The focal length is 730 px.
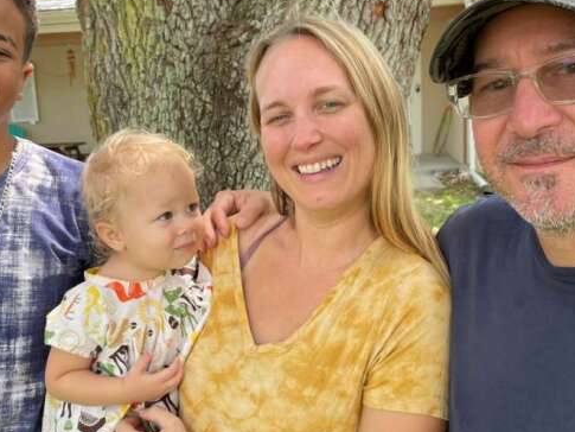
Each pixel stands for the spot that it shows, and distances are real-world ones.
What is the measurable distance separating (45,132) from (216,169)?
45.8ft

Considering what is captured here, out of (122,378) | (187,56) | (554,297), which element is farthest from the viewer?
(187,56)

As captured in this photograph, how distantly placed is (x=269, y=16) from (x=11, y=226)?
1.34m

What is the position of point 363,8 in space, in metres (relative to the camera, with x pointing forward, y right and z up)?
(2.79, 0.28, 0.78)

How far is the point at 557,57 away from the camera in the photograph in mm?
1596

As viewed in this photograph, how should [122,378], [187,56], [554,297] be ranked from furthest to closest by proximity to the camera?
[187,56]
[122,378]
[554,297]

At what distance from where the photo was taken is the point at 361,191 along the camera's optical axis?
1.83 meters

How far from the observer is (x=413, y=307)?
170 centimetres

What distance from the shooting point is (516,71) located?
1.66m

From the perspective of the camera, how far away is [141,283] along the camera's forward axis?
6.64ft

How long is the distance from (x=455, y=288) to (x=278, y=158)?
539mm

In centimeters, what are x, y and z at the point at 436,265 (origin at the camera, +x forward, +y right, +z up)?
(181, 37, -12)

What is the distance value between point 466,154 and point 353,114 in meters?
12.3

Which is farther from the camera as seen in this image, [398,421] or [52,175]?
[52,175]

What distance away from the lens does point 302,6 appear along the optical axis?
2.74 m

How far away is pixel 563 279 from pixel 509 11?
60cm

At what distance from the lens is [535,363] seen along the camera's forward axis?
1557 mm

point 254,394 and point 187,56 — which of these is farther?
point 187,56

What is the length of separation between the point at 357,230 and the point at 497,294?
392 mm

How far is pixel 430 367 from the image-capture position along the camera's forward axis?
65.6 inches

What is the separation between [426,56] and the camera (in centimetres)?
1489

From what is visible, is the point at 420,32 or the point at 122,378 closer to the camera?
the point at 122,378

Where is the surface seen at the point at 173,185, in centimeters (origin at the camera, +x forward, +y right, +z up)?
(206, -33, 9)
